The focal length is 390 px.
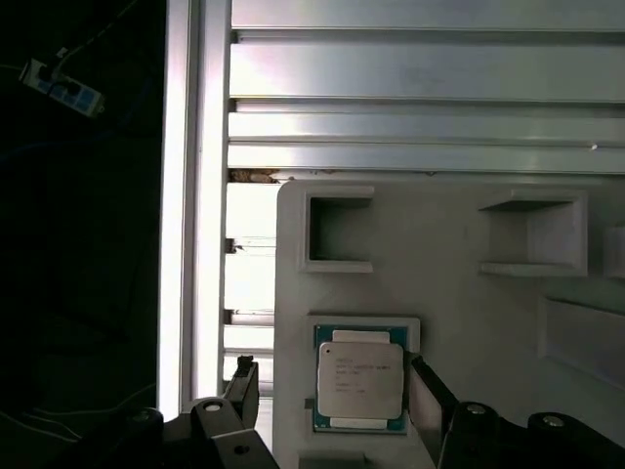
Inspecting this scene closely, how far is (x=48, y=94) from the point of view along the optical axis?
3.448 feet

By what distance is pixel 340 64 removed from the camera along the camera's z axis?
8.55 inches

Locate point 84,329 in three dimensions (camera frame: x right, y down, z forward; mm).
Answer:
(-616, 239, 1045)

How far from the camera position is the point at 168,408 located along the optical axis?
0.704 feet

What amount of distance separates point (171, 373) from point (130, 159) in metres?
0.973

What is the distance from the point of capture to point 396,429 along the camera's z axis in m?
0.195

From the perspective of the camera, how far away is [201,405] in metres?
0.109

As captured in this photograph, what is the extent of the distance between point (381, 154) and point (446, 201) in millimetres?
44

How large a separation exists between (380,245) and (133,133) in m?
1.030

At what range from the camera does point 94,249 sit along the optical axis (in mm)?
1045

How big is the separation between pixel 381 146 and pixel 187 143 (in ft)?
0.360

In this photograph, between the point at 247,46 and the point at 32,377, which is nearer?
the point at 247,46

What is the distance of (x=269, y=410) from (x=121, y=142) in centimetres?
103.3

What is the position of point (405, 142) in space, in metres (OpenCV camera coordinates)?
(0.053, -0.056, 0.216)

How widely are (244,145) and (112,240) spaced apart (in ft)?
3.166

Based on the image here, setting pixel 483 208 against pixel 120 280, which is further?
pixel 120 280

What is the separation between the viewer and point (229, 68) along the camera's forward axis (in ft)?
0.723

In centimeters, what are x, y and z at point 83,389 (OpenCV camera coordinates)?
(-62.2, 40.3, 104.8)

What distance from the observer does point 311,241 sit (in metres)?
0.179

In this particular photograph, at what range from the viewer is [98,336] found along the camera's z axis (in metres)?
1.045

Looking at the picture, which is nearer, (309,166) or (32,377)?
(309,166)
